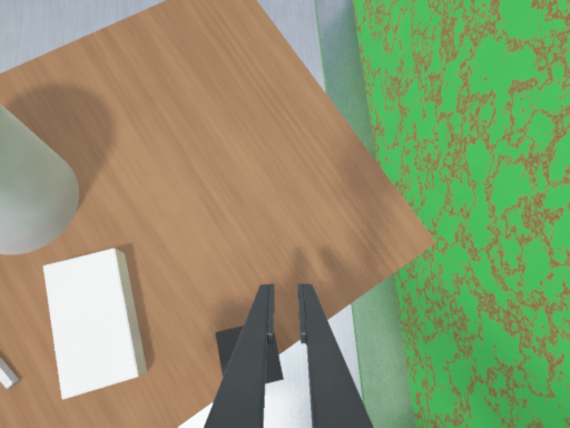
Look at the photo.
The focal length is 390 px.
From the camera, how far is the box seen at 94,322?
22.1 centimeters

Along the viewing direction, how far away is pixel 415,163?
93.8 centimeters

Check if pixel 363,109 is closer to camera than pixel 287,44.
no

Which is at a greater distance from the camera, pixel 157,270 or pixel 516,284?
pixel 516,284

